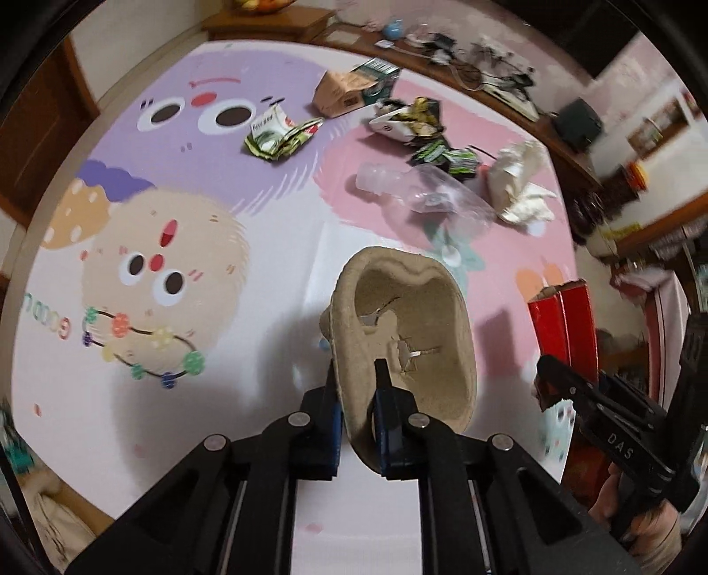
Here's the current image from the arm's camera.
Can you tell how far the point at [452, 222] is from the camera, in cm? 22 cm
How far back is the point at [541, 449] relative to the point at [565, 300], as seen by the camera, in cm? 5 cm
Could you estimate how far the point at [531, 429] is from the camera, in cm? 21 cm
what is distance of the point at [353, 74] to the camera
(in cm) 22 cm
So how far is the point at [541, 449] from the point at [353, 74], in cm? 45 cm
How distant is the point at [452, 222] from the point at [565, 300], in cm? 11 cm
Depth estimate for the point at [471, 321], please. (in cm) 22 cm
